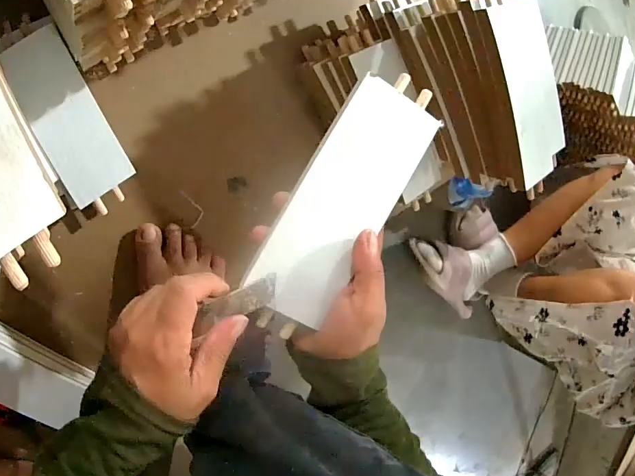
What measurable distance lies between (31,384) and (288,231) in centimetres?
31.0

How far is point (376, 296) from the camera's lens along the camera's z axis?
27.6 cm

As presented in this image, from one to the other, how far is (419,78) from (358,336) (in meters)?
0.300

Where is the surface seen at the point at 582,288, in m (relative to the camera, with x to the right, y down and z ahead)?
(0.472, 0.076, 0.636)

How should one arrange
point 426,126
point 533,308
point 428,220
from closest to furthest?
point 426,126
point 533,308
point 428,220

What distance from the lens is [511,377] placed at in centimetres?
121.1

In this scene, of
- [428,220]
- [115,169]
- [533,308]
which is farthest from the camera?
[428,220]

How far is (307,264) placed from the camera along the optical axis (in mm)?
284

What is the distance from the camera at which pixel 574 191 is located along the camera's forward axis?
2.198 ft

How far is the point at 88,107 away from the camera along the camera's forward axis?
334 millimetres

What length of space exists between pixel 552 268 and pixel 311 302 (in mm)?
674

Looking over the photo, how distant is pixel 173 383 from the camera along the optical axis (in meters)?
0.230

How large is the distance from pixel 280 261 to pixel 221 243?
0.203 meters

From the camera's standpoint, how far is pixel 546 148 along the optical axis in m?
0.397

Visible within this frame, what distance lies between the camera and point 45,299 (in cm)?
37.1

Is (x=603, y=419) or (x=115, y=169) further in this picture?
(x=603, y=419)

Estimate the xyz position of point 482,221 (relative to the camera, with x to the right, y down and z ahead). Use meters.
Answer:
(0.334, -0.038, 0.808)

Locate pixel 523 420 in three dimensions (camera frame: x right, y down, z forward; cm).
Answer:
(80.7, 67.1, 136.3)

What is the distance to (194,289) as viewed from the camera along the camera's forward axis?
24.1 cm

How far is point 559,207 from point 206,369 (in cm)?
69.4

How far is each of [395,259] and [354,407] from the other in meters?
0.532

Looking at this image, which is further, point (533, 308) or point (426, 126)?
point (533, 308)
